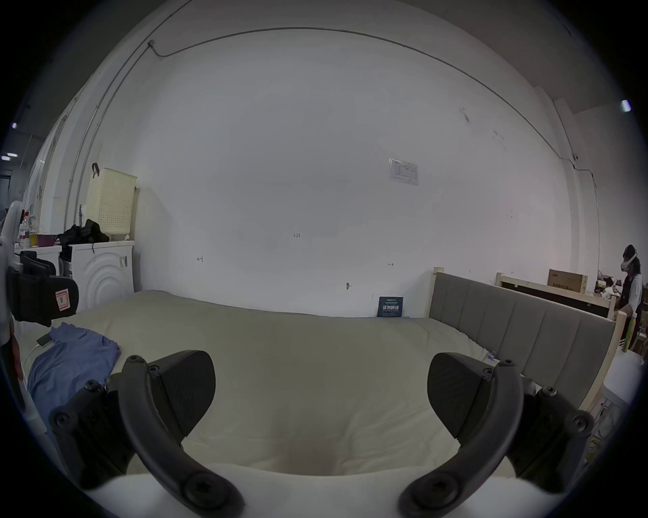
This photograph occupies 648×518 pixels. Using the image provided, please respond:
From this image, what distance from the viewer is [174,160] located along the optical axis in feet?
3.36

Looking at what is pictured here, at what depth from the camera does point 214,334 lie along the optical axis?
703 millimetres

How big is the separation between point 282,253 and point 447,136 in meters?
1.62

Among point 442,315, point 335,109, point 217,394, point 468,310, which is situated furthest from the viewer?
point 335,109

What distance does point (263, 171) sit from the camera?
109.7 cm

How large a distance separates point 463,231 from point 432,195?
0.39 m

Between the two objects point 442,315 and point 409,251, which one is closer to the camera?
point 442,315

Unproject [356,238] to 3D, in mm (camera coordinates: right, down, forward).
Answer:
(203, -129, 1178)

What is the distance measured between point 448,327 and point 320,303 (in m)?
0.78

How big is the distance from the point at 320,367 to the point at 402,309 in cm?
84.5

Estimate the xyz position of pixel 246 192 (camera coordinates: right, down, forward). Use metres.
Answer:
(-0.487, -0.424, 1.101)

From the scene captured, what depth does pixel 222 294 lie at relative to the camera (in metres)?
1.13

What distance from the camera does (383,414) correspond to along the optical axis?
0.38 m

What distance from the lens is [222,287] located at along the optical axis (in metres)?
1.13

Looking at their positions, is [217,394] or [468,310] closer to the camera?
[217,394]

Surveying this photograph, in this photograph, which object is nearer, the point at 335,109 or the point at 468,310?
the point at 468,310

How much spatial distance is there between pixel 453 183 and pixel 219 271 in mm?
1818

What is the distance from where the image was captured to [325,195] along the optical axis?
114.2cm

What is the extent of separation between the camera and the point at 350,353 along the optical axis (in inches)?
27.79

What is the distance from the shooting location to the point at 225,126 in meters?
1.03

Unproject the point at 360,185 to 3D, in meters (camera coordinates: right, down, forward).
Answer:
(0.234, -0.467, 1.154)

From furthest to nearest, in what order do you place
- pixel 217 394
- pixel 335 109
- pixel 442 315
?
1. pixel 335 109
2. pixel 442 315
3. pixel 217 394

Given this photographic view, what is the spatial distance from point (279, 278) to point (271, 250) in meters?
0.18
